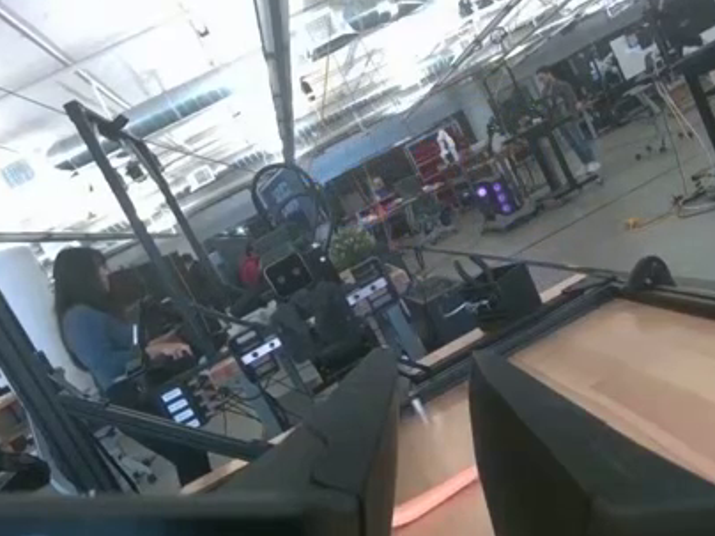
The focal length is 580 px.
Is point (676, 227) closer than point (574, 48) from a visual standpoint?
Yes

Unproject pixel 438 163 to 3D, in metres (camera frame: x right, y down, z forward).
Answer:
(0.652, -0.836, 4.636)

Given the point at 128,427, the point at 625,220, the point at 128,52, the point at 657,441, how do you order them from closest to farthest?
the point at 657,441, the point at 128,427, the point at 128,52, the point at 625,220

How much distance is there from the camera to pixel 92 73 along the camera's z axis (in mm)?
3697

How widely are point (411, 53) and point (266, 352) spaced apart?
4.344m

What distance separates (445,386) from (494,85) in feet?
13.941

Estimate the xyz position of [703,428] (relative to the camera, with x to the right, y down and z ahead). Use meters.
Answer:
(0.268, 0.125, 0.427)

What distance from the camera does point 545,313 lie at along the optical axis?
823mm

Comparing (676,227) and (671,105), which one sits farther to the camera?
(671,105)

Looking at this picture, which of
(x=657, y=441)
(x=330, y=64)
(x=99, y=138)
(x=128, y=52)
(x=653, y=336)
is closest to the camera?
(x=657, y=441)

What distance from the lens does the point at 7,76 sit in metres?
3.407

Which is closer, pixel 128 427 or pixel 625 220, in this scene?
pixel 128 427

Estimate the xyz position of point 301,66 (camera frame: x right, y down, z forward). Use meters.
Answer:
(-0.432, -1.582, 4.601)

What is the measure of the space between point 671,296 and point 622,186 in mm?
4271

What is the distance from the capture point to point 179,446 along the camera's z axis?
0.796 meters

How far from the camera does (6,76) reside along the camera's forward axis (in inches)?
133.88

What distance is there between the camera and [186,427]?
755 millimetres

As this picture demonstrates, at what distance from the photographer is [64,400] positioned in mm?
736

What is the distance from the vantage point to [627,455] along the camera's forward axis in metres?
0.063

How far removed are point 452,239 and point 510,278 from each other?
385.7 cm

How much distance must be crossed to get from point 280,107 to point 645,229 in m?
2.851

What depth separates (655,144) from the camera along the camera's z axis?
175.52 inches

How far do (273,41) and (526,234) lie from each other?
2345mm
